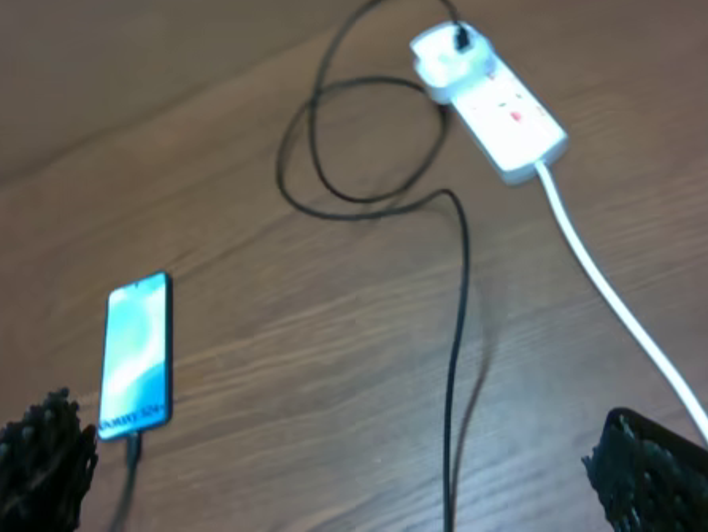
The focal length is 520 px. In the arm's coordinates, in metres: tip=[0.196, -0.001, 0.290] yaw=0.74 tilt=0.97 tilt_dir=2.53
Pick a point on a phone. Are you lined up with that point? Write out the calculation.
Phone: pixel (135, 410)
Where the gripper would land if it went straight down: (490, 506)
Offset right in the picture: about -0.306 m
Offset up in the picture: about 0.080 m
Picture right, in the arm's axes = (cos(yaw), sin(yaw)) = (cos(0.74), sin(0.74)) = (0.738, 0.674)
Picture up, in the arm's axes = (-sin(yaw), cos(yaw)) = (-0.674, 0.738)
Move = offset right * picture right + offset up * picture up = -0.306 * (0.738, 0.674) + 0.080 * (-0.674, 0.738) = (-0.280, -0.147) m
Target = tip + move = (0.196, -0.001) + (-0.280, -0.147) = (-0.084, -0.148) m
Distance to move = sqrt((-0.280)^2 + (-0.147)^2) = 0.316 m
Lined up (within 0.02 m)? 0.316 >= 0.02, so no
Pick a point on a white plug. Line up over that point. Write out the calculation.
White plug: pixel (470, 80)
Where the gripper would land if it went straight down: (490, 506)
Offset right in the picture: about 0.028 m (measured parallel to the ground, though from here the point appears left of the landing spot)
Offset up in the picture: about 0.356 m
Picture right, in the arm's axes = (cos(yaw), sin(yaw)) = (cos(0.74), sin(0.74)) = (0.738, 0.674)
Picture up, in the arm's axes = (-sin(yaw), cos(yaw)) = (-0.674, 0.738)
Move = offset right * picture right + offset up * picture up = 0.028 * (0.738, 0.674) + 0.356 * (-0.674, 0.738) = (-0.219, 0.282) m
Target = tip + move = (0.196, -0.001) + (-0.219, 0.282) = (-0.023, 0.281) m
Distance to move = sqrt((-0.219)^2 + 0.282^2) = 0.357 m
Lined up before the move (within 0.02 m)? 0.357 >= 0.02, so no
